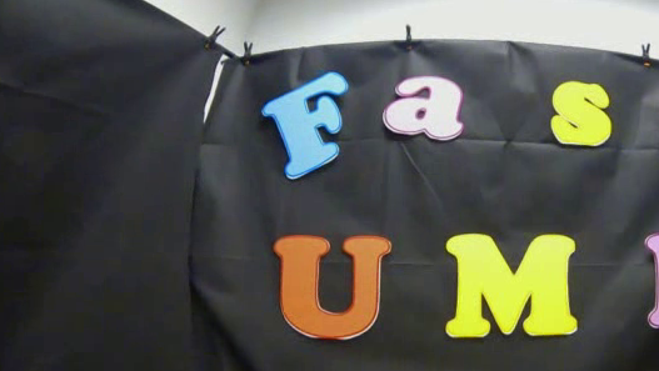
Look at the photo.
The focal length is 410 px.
**Question:** Determine the additional camera distance of the spot at x=649, y=28 over the spot at x=149, y=355.
(A) 16 centimeters (B) 7 centimeters
**Answer:** (A) 16 centimeters

**Question:** Give the depth of the spot at x=637, y=83 relative to the camera.
(A) 23 centimeters (B) 92 centimeters (C) 46 centimeters (D) 186 centimeters
**Answer:** (B) 92 centimeters

**Question:** closer to camera: the spot at x=226, y=140 or the spot at x=472, y=217?
(A) the spot at x=226, y=140 (B) the spot at x=472, y=217
**Answer:** (B) the spot at x=472, y=217

**Question:** Given 68 centimeters, is the spot at x=288, y=227 nearer the camera than that?
(A) No (B) Yes
**Answer:** (A) No

**Question:** I'd like the distance from the camera to the spot at x=379, y=113.
(A) 61 centimeters (B) 112 centimeters
**Answer:** (B) 112 centimeters

**Question:** How far is the spot at x=288, y=227 to the spot at x=649, y=28?
(A) 81 centimeters (B) 26 centimeters (C) 46 centimeters (D) 145 centimeters
**Answer:** (D) 145 centimeters

**Question:** how far is the spot at x=226, y=140 from the spot at x=149, y=355 in real life
(A) 69 centimeters (B) 33 centimeters (C) 15 centimeters
**Answer:** (A) 69 centimeters

